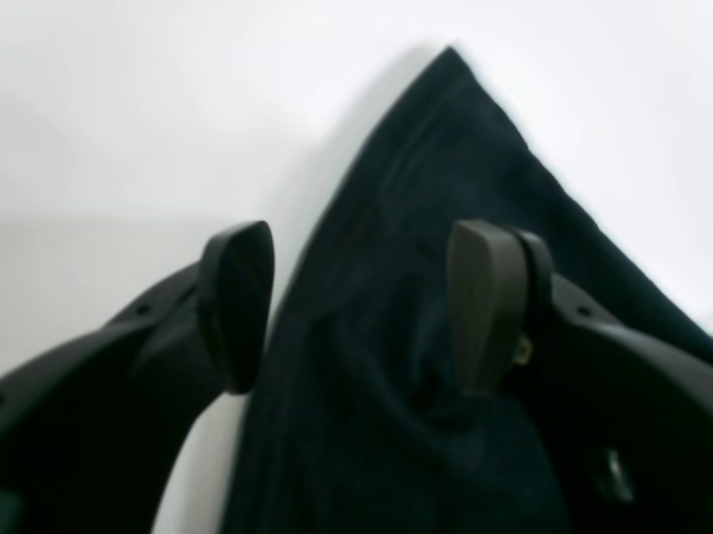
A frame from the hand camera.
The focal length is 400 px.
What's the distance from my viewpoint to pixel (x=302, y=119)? approx. 6.2 inches
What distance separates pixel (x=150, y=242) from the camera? approx. 5.6 inches
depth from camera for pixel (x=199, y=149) approx. 5.8 inches
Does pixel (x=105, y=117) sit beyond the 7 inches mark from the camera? no
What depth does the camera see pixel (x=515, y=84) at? approx. 7.0 inches
